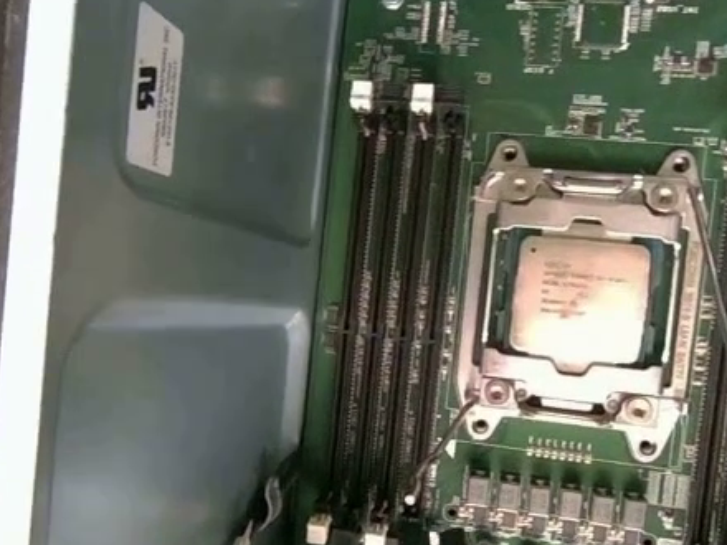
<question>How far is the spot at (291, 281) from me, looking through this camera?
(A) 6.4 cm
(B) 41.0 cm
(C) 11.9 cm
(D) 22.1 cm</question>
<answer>(D)</answer>
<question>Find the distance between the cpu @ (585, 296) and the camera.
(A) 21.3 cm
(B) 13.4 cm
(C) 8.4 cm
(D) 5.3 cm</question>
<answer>(A)</answer>
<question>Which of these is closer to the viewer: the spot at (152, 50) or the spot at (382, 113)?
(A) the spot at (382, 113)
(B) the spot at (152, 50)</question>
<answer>(B)</answer>
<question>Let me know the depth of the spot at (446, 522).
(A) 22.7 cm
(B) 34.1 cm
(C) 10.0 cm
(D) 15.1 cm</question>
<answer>(A)</answer>
